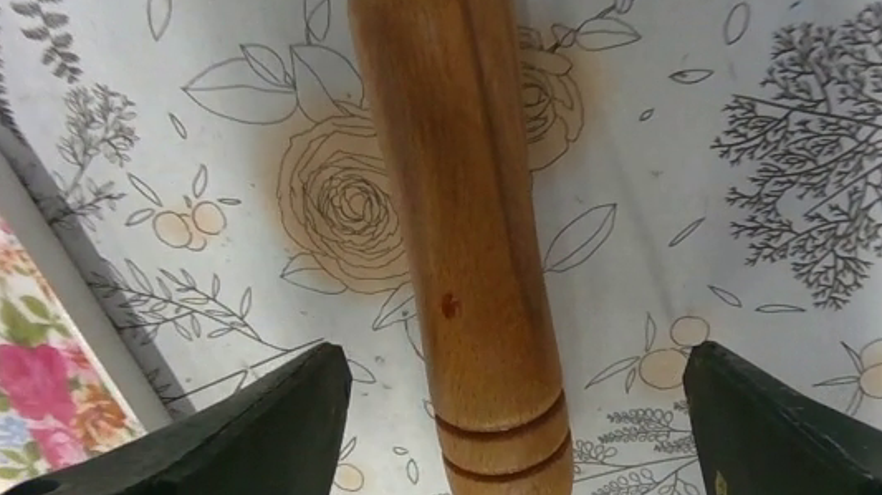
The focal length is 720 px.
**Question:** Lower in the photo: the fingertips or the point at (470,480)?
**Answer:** the point at (470,480)

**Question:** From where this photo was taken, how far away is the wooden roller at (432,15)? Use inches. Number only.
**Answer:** 4.6

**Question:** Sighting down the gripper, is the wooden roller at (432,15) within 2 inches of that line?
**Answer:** no

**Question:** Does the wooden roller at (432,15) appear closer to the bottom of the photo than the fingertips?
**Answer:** no

